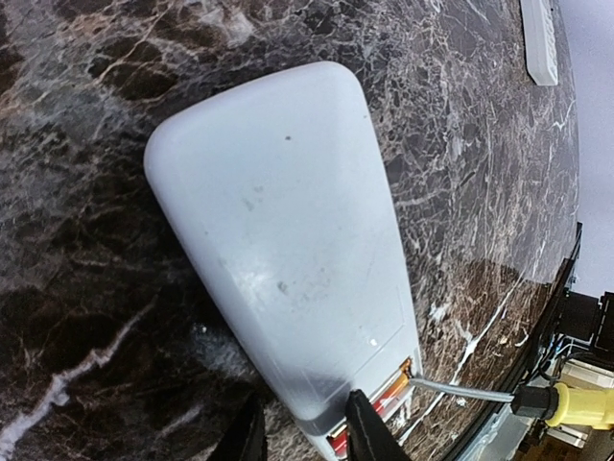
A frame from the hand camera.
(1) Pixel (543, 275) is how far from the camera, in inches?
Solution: 11.3 inches.
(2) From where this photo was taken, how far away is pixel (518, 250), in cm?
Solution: 21.3 centimetres.
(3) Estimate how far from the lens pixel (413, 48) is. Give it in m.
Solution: 0.111 metres.
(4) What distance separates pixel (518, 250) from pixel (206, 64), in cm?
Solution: 24.3 centimetres.
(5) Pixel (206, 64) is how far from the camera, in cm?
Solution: 7.0 centimetres.
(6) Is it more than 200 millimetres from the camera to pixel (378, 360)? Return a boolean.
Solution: False
